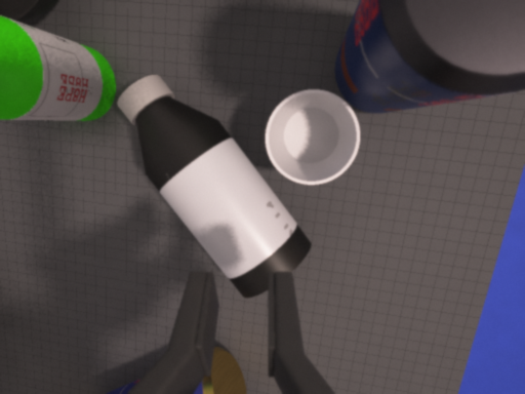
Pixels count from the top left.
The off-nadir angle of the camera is 15°.
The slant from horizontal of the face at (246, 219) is 27°.
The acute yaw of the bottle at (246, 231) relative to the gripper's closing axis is 53°.
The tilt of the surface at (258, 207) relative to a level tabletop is 48°.
